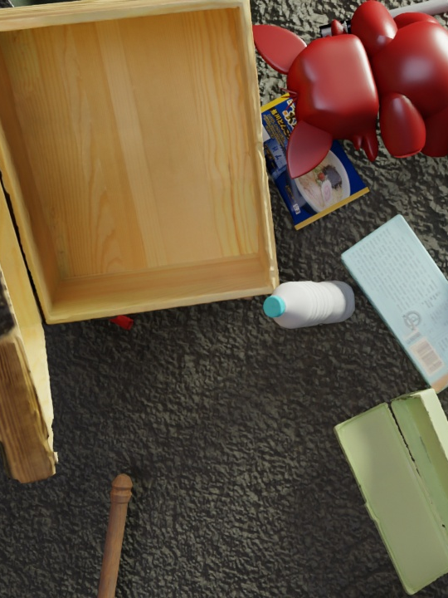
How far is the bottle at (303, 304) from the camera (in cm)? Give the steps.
Edge pixels: (262, 306), (355, 302)
Physical size ≈ 9.0 cm
Size in pixels = √((355 − 262)² + (306 − 302)²) = 93 px
Focal length ≈ 760 px
Depth = focal length × physical size ÷ size in pixels = 760 × 9.0 ÷ 93 = 73.5 cm
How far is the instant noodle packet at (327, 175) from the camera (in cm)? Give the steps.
Edge pixels: (275, 99), (335, 210)
Physical size ≈ 13.4 cm
Size in pixels = √((335 − 275)² + (210 − 99)²) = 126 px
Depth = focal length × physical size ÷ size in pixels = 760 × 13.4 ÷ 126 = 80.8 cm
